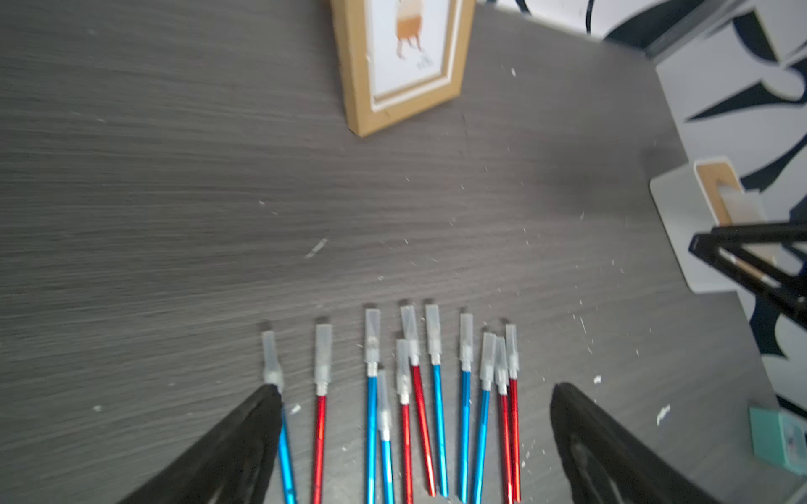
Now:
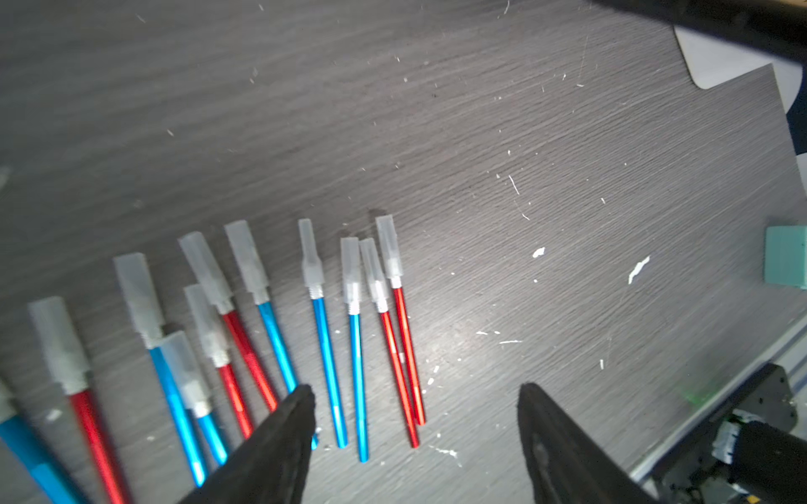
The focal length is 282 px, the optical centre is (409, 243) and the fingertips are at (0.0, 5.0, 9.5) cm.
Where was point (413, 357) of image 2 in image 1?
[517, 437]
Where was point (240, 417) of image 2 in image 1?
[405, 450]
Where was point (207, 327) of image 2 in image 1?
[403, 372]
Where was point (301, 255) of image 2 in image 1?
[461, 337]
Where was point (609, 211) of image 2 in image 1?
[641, 362]
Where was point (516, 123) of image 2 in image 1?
[585, 285]
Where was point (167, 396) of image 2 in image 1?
[368, 416]
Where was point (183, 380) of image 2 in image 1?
[382, 406]
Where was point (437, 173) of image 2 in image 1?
[539, 304]
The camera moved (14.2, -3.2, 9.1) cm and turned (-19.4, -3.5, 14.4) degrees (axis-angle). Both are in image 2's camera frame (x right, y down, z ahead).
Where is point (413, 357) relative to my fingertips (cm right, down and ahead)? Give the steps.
Same point in image 1: (517, 437)
Lens distortion: small
Without the rotation = (517, 437) rotated by (19.4, 3.5, -14.4) degrees = (550, 294)
Shift in x = 550 − 413 = 137 px
Pixels from centre = 550 − 409 = 141 px
Depth = (focal length × move right − pixels from centre × move ahead) / shift = (282 × 14.2 − 141 × 9.1) / 137 = (4004.4 − 1283.1) / 137 = 2721.3 / 137 = 19.9 cm
Right of the camera ≈ 0.3 cm
Down from the camera ≈ 7.5 cm
From the fingertips = (right, down, depth) − fingertips = (0.3, 7.5, 19.9) − (0.0, 5.0, 9.5) = (0.3, 2.5, 10.4) cm
Between the fingers? no
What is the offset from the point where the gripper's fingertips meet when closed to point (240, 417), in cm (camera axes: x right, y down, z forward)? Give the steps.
Same point in image 1: (405, 450)
Lens distortion: small
Without the rotation = (405, 450) rotated by (19.4, 3.5, -14.4) degrees = (454, 324)
Shift in x = 454 − 240 = 214 px
Pixels from centre = 454 − 409 = 45 px
Depth = (focal length × move right − pixels from centre × move ahead) / shift = (282 × 14.2 − 45 × 9.1) / 214 = (4004.4 − 409.5) / 214 = 3594.9 / 214 = 16.8 cm
Right of the camera ≈ -10.1 cm
Down from the camera ≈ 9.8 cm
From the fingertips = (right, down, depth) − fingertips = (-10.1, 9.8, 16.8) − (0.0, 5.0, 9.5) = (-10.1, 4.8, 7.3) cm
Between the fingers? no
